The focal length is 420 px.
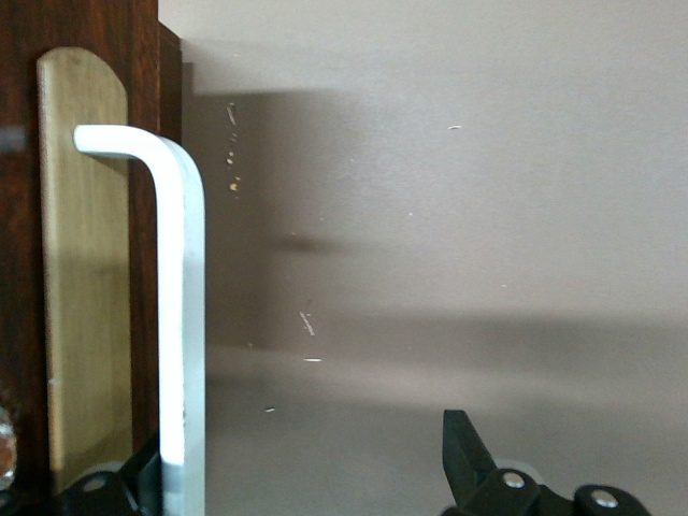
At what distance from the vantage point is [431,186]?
0.246 metres

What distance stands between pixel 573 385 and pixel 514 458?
0.188 ft

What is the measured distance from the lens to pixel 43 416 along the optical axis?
0.120 metres

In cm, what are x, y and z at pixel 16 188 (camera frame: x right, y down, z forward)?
(-9.0, -2.0, 11.3)

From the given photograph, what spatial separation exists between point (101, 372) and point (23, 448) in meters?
0.027

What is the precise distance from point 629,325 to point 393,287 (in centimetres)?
13.3

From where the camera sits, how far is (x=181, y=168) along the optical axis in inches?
4.40

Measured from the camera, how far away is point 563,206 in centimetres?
23.2

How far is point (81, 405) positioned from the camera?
0.417 ft

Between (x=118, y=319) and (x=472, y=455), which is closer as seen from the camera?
(x=472, y=455)

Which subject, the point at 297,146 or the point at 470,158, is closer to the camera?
the point at 470,158

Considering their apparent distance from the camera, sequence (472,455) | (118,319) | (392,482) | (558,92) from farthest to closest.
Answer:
(392,482), (558,92), (118,319), (472,455)

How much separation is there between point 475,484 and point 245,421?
20.7 cm

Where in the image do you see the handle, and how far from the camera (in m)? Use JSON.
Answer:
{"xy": [182, 323], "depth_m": 0.112}

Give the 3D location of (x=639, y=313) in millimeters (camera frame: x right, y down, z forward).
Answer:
(162, 28, 230)

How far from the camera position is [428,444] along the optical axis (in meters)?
0.261

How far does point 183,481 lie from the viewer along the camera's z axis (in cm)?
11.8

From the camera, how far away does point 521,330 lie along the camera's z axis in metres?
0.243
